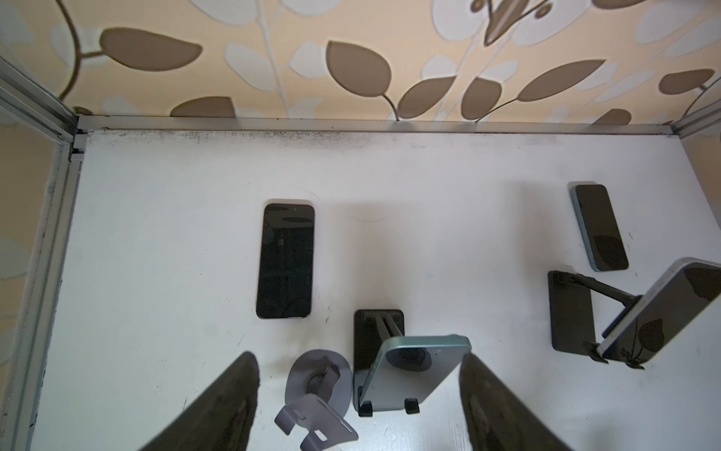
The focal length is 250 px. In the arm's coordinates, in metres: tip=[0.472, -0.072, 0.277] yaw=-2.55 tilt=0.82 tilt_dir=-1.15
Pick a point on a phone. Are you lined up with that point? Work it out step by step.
Phone: pixel (284, 298)
Going straight down, the gripper lands at: (323, 331)
Error right in the picture: about -0.054 m
Error up in the picture: about 0.040 m
Picture right, in the arm's axes = (cos(yaw), sin(yaw)) = (cos(-2.55), sin(-2.55)) = (-0.830, -0.558)
Picture up, in the arm's axes = (-sin(yaw), cos(yaw)) = (0.558, -0.830)
Move = error right * picture right + error up * picture up = -0.054 * (-0.830, -0.558) + 0.040 * (0.558, -0.830) = (0.067, -0.003) m
Goal = tip + move = (0.472, -0.072) + (0.067, -0.003) = (0.539, -0.075) m
Length of the move = sqrt(0.067^2 + (-0.003)^2) = 0.067 m
Lined up (within 0.02 m)? 0.067 >= 0.02, so no
